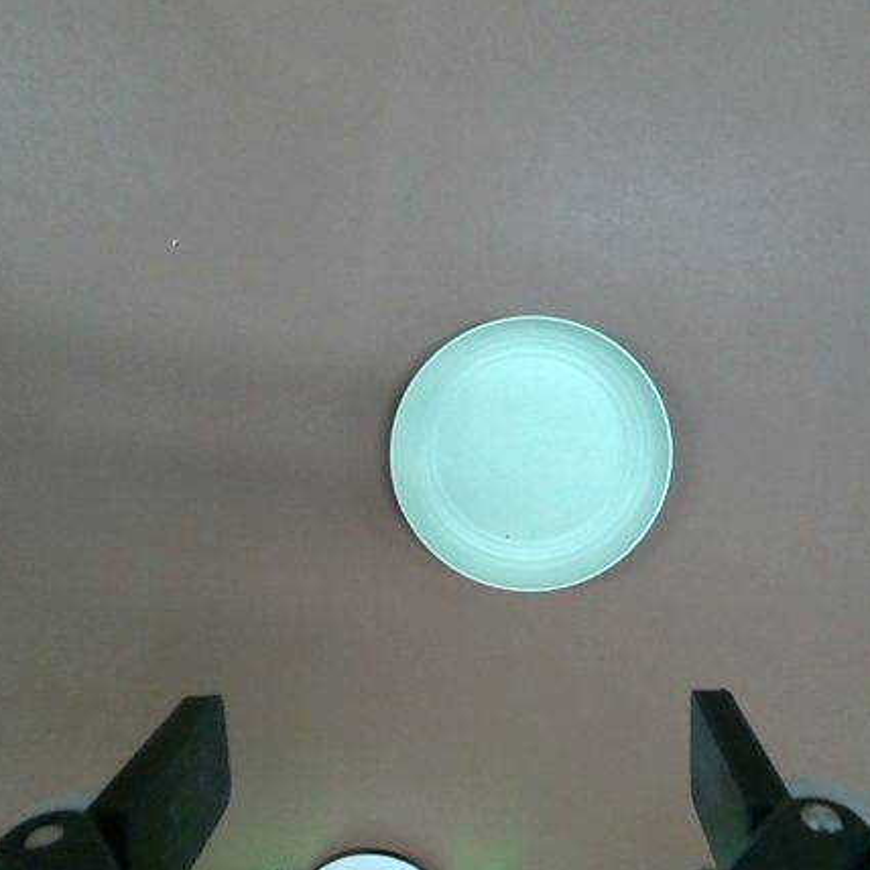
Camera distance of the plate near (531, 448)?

64.6 centimetres

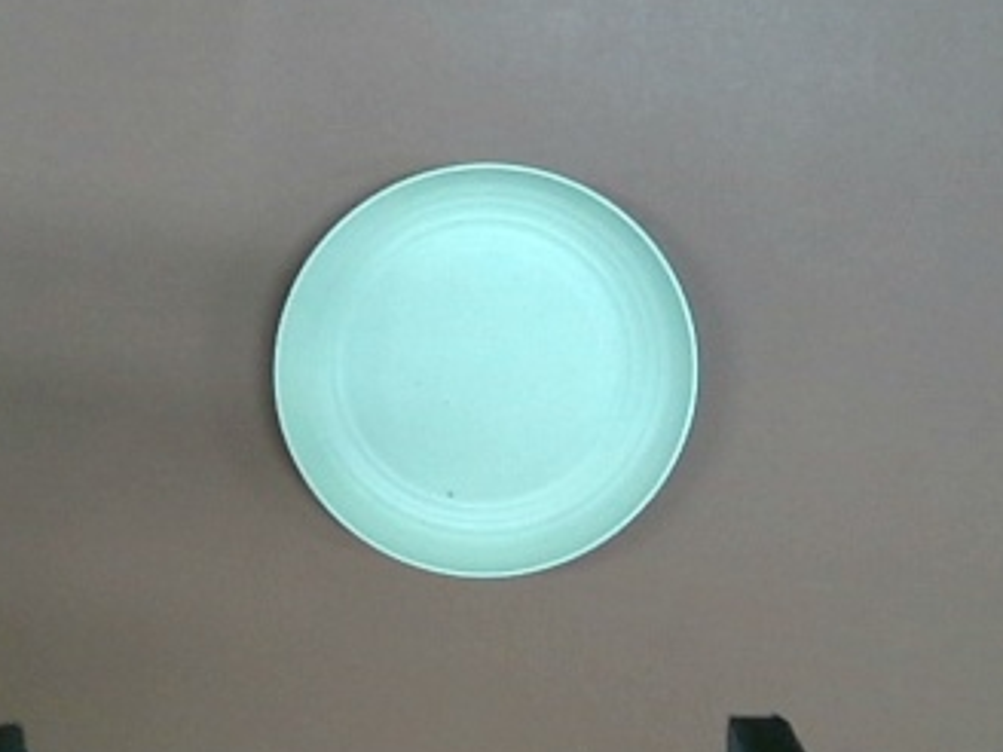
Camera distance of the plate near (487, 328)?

64.4 centimetres

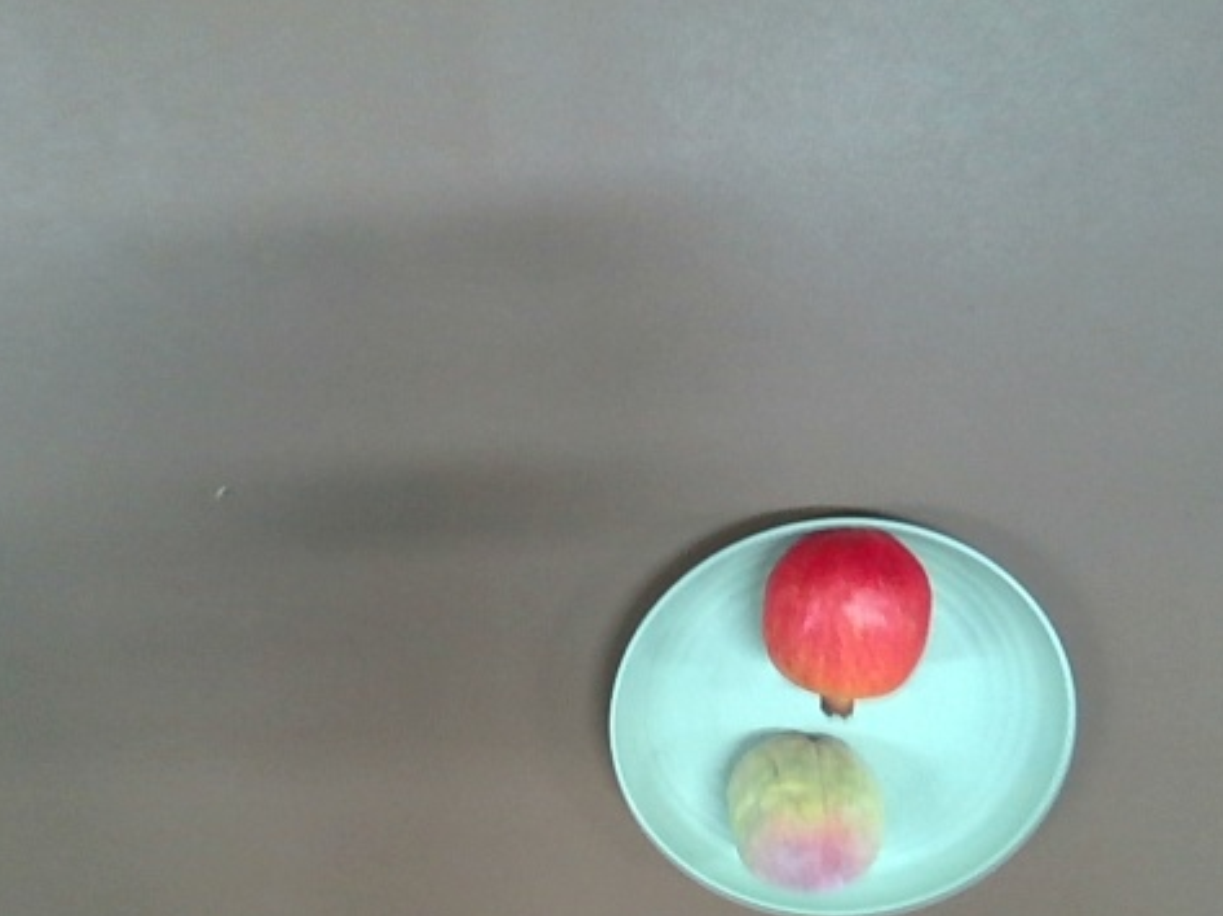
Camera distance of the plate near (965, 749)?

51.3 centimetres

